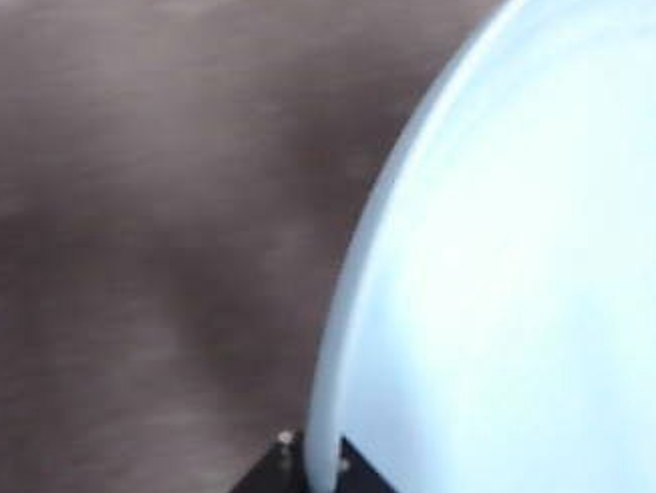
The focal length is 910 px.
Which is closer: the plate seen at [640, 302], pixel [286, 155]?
plate seen at [640, 302]
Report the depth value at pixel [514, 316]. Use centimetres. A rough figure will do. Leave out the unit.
17
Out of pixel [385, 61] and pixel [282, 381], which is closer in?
pixel [282, 381]
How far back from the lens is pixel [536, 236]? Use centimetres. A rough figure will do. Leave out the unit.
17
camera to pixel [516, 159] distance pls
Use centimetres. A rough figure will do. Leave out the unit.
17
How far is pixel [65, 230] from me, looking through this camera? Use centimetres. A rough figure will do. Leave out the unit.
33
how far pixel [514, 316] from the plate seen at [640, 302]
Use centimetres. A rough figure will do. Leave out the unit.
3
